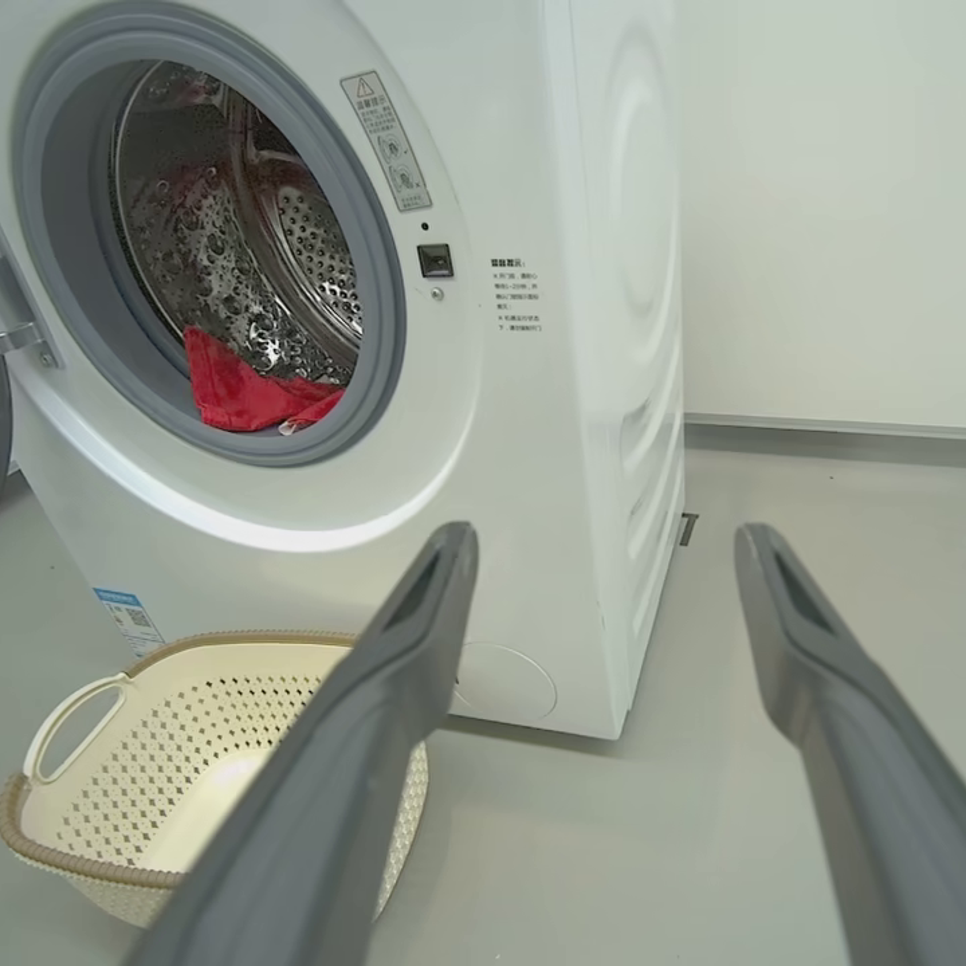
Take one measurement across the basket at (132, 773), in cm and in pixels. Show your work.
Actual size ≈ 23.1 cm
Edge pixels: (60, 873), (234, 634)
Apparent size = √((234 - 60)² + (873 - 634)²) = 296 px
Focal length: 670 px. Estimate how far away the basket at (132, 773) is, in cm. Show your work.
Depth = focal length · actual size / apparent size = 670 · 23.1 / 296 = 52.3 cm
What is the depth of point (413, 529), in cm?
53.2
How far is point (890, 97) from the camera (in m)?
0.771
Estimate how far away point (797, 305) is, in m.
0.928
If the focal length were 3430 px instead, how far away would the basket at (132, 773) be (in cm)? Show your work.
Depth = focal length · actual size / apparent size = 3430 · 23.1 / 296 = 267.7 cm
